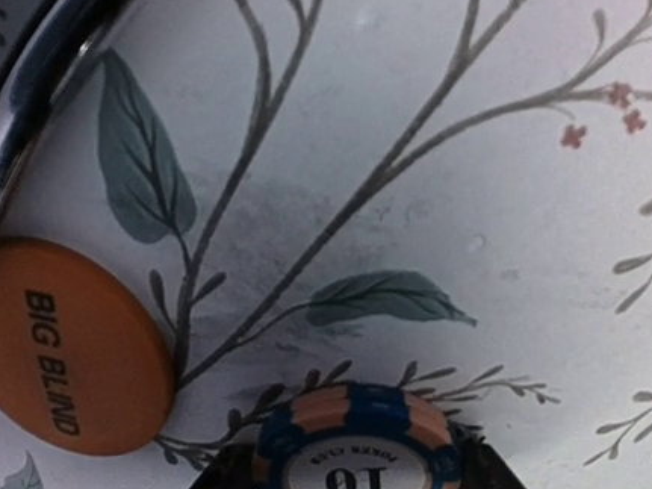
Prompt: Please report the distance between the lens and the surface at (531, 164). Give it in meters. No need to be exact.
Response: Estimated at 0.07 m.

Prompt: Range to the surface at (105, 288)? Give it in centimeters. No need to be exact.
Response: About 8 cm from the camera.

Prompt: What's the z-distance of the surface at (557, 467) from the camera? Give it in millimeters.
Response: 98 mm.

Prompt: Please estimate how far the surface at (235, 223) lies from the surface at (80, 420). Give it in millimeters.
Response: Estimated: 55 mm.

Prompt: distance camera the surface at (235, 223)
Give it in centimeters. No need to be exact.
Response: Maybe 8 cm.

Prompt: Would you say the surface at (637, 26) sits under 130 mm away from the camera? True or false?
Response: true

